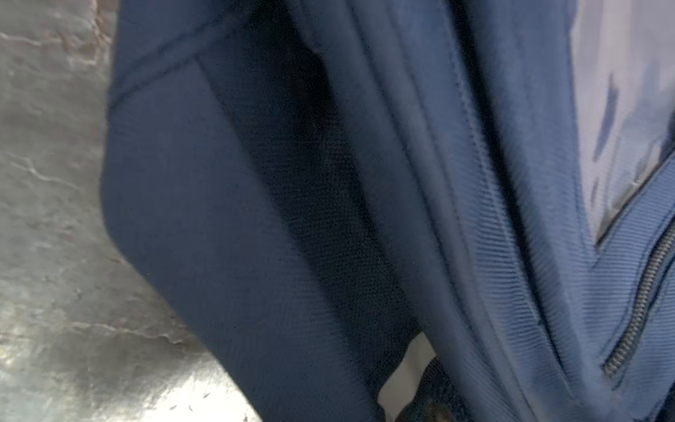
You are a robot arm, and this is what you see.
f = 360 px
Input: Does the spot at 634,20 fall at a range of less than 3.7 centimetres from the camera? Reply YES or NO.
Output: NO.
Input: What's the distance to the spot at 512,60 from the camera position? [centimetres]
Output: Close to 6.1 centimetres.
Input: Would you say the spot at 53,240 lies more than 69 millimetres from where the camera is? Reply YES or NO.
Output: YES.
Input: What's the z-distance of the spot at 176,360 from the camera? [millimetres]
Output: 105 millimetres from the camera.
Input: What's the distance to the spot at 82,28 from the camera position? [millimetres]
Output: Approximately 88 millimetres.
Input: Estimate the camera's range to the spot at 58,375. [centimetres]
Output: It's 9.3 centimetres away.
